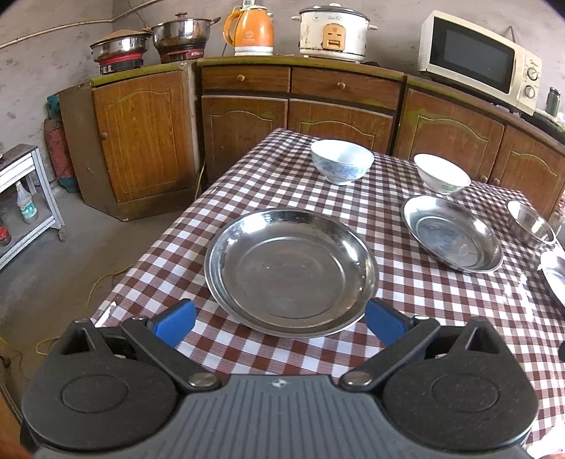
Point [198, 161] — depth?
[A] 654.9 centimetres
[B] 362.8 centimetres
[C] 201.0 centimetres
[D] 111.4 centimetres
D
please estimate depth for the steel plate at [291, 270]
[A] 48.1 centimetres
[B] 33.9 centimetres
B
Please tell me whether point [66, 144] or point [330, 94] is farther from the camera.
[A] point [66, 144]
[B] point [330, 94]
A
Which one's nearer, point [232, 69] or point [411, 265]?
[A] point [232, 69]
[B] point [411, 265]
B
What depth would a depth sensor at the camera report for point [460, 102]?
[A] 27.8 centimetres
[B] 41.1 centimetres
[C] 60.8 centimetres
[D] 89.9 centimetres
C
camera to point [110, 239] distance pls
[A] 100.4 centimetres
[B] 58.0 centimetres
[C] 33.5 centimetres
A
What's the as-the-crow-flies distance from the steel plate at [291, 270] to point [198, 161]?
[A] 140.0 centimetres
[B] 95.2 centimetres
B
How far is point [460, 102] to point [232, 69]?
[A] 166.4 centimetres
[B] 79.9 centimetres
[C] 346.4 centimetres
B
